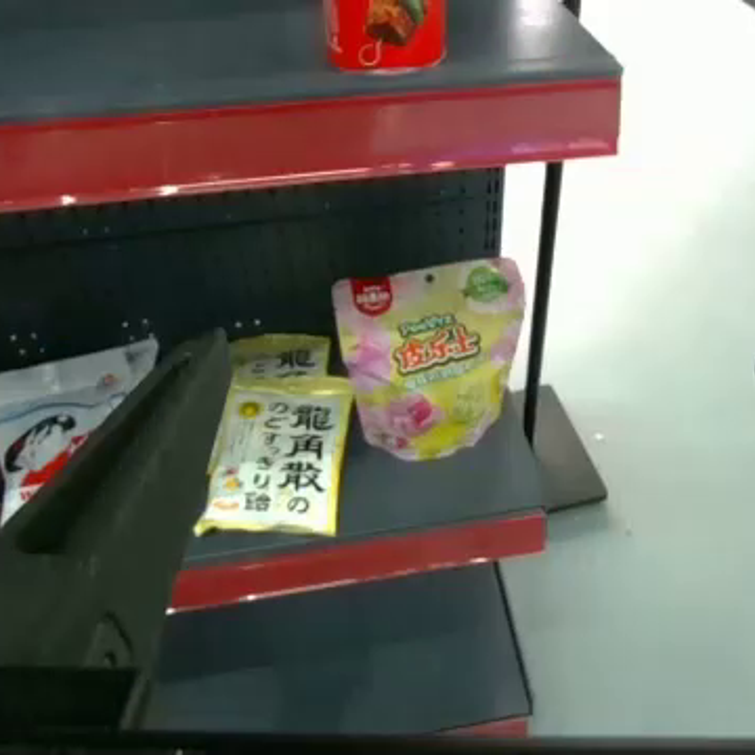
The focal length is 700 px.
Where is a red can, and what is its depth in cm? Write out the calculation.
Location: (401, 40)
Edges: (328, 35), (445, 35)
Span in pixels = 445 − 328 = 117 px
Physical span ≈ 6.1 cm
Depth = focal length × physical span ÷ span in pixels = 700 × 6.1 ÷ 117 = 36.5 cm
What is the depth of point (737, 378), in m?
1.581
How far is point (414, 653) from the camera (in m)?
0.994
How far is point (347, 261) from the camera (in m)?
0.816
